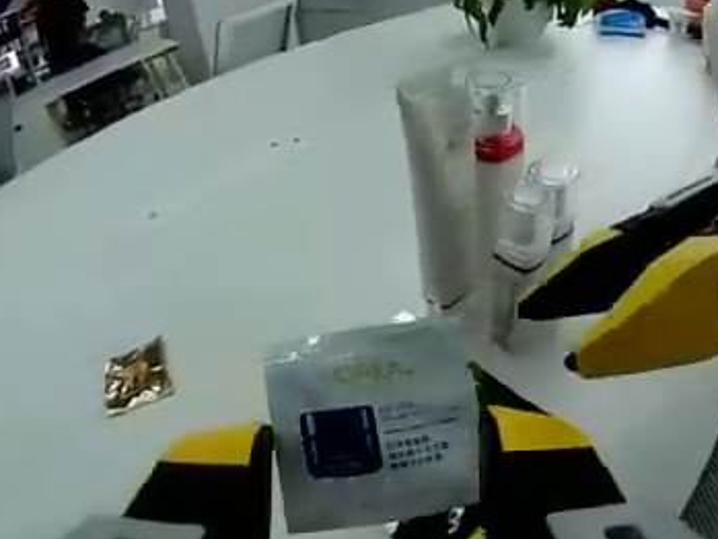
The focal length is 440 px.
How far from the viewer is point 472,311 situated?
0.300 m

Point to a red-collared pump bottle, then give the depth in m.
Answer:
(496, 169), 0.252 m

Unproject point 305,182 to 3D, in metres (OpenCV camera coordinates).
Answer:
(-0.064, -0.104, 0.512)

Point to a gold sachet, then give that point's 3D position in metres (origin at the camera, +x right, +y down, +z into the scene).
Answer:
(136, 375), at (-0.184, 0.093, 0.323)

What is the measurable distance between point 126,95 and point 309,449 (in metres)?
3.210

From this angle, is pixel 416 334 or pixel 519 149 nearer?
pixel 416 334

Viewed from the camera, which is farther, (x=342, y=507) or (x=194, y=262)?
(x=194, y=262)

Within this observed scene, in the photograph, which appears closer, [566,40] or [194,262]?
[194,262]

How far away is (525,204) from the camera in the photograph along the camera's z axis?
0.699ft

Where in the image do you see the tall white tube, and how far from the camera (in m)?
(437, 190), 0.227 m

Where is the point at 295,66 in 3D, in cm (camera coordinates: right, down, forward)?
(-15.6, -48.6, 96.0)

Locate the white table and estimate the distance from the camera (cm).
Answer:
(103,262), 45.6 cm

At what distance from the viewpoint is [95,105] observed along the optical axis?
247.8cm

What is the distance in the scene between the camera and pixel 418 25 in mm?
1130

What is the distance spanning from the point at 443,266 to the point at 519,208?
67 millimetres

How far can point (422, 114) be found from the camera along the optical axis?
19.9 cm

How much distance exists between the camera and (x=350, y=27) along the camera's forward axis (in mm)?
3066

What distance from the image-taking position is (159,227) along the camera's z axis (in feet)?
1.616

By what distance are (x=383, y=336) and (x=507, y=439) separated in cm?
5.1

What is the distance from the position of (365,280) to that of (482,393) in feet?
0.482

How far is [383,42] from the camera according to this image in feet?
3.358

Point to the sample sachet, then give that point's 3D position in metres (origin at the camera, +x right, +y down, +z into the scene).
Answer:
[371, 437], at (0.003, 0.049, 0.119)
